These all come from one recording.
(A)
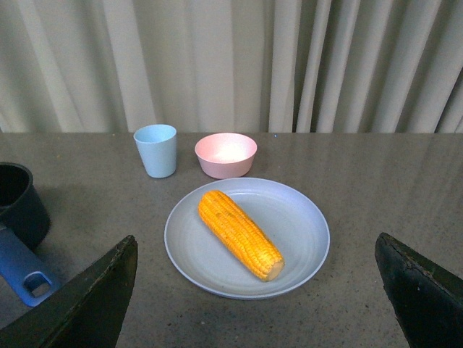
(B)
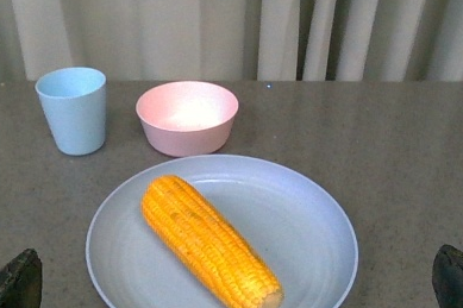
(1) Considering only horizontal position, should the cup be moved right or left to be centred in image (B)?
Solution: Right.
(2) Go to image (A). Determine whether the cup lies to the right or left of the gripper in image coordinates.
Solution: Left.
